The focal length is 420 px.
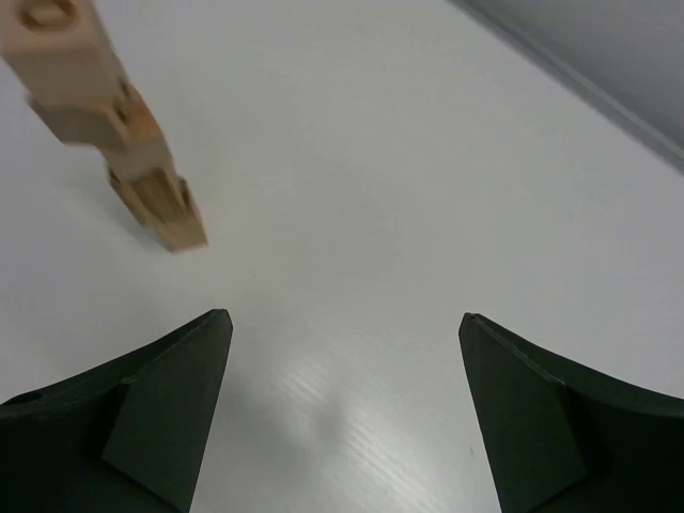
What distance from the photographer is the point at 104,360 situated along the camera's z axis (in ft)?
0.991

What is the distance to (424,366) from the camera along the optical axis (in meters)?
0.339

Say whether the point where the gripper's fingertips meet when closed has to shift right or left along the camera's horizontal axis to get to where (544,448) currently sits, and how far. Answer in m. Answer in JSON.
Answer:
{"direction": "right", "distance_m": 0.043}

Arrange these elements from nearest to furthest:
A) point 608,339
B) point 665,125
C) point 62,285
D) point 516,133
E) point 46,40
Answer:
1. point 46,40
2. point 62,285
3. point 608,339
4. point 516,133
5. point 665,125

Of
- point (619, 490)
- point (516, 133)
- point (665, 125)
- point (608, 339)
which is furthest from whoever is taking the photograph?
point (665, 125)

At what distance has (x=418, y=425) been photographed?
1.059ft

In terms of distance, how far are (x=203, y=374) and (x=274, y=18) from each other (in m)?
0.430

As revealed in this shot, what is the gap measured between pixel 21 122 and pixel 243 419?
12.30 inches

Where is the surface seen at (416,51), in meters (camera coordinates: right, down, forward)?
(0.073, -0.229, 0.456)

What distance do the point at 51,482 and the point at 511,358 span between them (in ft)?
0.306

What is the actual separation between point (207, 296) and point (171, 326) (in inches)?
1.36

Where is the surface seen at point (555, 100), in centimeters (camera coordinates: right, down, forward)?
(22.9, -18.0, 46.5)

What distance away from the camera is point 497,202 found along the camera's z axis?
1.330 feet

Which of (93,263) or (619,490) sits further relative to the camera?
(93,263)

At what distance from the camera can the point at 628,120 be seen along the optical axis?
1.557 feet

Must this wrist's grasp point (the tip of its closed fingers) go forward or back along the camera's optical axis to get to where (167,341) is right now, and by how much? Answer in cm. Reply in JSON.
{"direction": "back", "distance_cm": 3.8}

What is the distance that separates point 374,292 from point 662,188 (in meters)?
0.345

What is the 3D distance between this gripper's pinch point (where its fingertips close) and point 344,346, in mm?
191

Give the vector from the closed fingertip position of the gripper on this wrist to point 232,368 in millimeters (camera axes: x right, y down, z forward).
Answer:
(-85, 58, 166)

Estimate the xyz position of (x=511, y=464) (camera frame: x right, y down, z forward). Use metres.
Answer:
(0.040, 0.050, 0.103)

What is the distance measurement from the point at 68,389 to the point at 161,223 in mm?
206

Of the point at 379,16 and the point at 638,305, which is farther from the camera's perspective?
the point at 379,16

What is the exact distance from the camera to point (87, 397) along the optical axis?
0.240 ft

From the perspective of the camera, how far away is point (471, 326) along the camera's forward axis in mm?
136

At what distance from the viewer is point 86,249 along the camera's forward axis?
32.7 cm

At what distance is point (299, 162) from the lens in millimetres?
384
